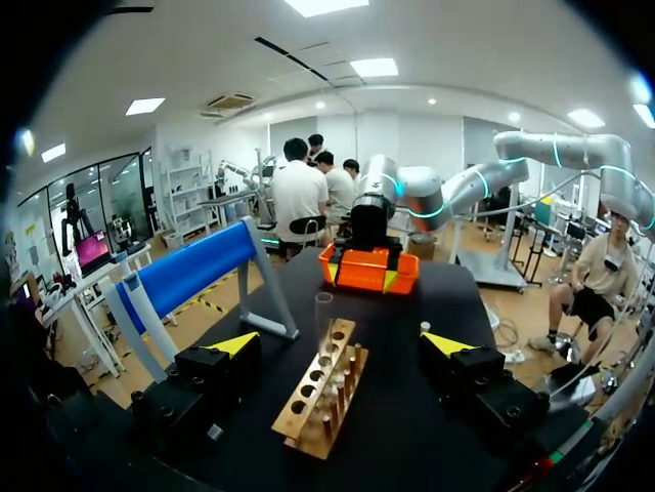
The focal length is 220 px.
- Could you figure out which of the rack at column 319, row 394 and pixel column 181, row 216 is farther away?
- pixel column 181, row 216
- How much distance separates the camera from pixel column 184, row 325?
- roughly 4.8ft
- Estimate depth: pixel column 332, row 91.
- roughly 10.2ft
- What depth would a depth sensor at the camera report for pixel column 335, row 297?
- roughly 2.0ft
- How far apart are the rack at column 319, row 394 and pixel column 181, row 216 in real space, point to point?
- roughly 15.3ft
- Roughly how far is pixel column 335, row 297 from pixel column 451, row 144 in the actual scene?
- roughly 17.2ft
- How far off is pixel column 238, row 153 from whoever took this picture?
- roughly 15.9ft
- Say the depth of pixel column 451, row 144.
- roughly 13.6ft
